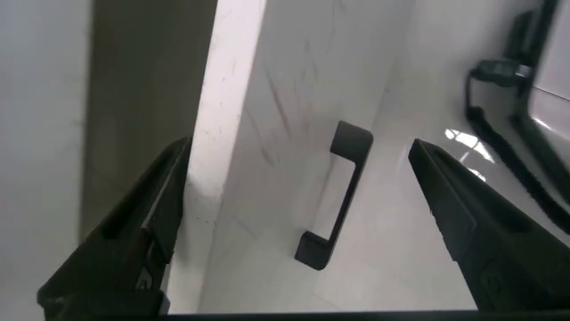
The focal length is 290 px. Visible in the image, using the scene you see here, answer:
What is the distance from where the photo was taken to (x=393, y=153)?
568 mm

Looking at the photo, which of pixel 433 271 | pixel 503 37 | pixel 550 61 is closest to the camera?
pixel 550 61

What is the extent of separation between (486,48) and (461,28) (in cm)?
5.2

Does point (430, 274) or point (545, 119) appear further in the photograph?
point (430, 274)

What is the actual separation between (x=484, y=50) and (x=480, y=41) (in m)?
0.017

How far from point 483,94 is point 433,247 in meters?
0.286

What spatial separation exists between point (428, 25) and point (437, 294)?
499 millimetres

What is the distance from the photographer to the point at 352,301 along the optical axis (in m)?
0.643

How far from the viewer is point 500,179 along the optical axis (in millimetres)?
498

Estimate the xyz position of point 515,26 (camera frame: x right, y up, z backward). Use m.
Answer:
(0.367, 0.218, -0.462)

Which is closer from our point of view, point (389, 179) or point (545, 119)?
point (545, 119)

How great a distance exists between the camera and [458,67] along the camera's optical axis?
0.504 metres

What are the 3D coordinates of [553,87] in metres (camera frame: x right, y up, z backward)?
(0.267, 0.076, -0.289)

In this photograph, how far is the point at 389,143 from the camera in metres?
0.568

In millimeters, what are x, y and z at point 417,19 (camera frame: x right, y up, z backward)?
(239, 259, -523)

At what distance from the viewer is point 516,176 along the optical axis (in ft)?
1.583

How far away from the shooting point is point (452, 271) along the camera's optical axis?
0.550 meters

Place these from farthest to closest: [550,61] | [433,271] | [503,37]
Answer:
[433,271], [503,37], [550,61]

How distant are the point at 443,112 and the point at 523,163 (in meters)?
0.144

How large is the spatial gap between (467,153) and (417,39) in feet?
0.725

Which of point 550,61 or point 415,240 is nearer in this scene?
point 550,61

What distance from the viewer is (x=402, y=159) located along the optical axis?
566 mm

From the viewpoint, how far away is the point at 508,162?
46.1cm
